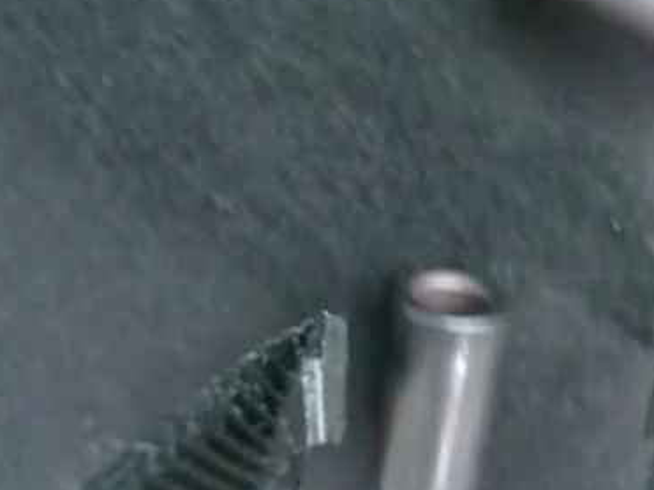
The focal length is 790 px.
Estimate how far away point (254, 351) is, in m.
0.131
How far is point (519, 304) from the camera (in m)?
0.126
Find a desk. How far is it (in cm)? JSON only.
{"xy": [87, 69], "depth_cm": 11.4}
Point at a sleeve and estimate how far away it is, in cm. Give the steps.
Location: (441, 390)
Edges: (392, 388), (494, 402)
Apparent span = √((494 - 392)² + (402 - 388)²) = 103 px
True span ≈ 1.6 cm
Depth = focal length × true span / apparent span = 790 × 1.6 / 103 = 12.3 cm
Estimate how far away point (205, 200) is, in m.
0.121
